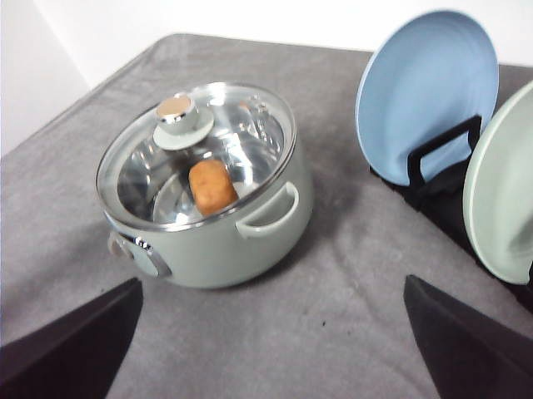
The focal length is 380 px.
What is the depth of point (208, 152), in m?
0.51
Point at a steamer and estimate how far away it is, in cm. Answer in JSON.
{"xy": [208, 224], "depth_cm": 35.9}
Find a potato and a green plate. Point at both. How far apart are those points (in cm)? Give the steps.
Potato: at (210, 187), depth: about 45.0 cm
Green plate: at (504, 199), depth: about 36.6 cm
Difference in the image plane: about 29.9 cm
Depth difference = 45.0 - 36.6 = 8.4 cm
Total distance = sqrt(difference in the image plane^2 + depth difference^2) = sqrt(29.9^2 + 8.4^2) = 31.1 cm
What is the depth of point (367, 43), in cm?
74.5
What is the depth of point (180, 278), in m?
0.42
